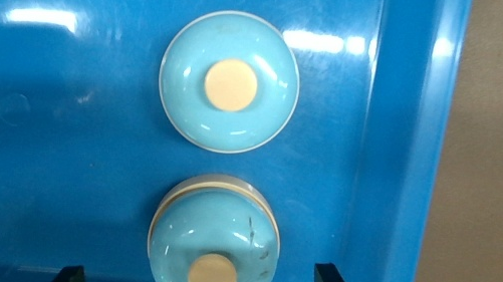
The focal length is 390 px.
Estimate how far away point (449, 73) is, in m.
0.158
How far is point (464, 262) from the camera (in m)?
0.205
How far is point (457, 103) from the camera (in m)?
0.192
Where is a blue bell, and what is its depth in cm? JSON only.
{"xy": [214, 260], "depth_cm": 15.7}
